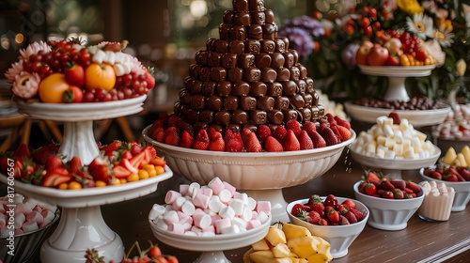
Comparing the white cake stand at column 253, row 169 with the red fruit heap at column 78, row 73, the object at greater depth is the white cake stand.
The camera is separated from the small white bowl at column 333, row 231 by 5 feet.
